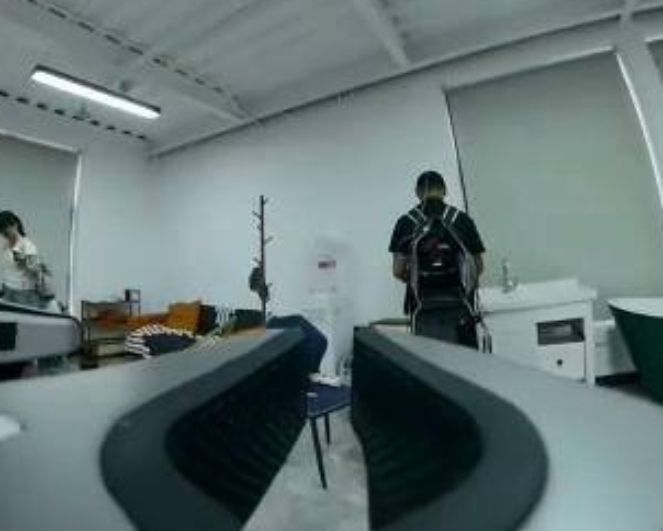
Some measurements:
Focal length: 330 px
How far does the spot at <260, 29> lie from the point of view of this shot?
2.0 m
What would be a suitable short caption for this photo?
Gripper's view of a bright room
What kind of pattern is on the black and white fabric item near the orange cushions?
It has a pattern of black and white stripes.
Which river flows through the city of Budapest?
The Danube
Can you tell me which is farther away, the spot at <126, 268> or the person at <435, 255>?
the spot at <126, 268>
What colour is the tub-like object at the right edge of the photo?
Dark green on the outside
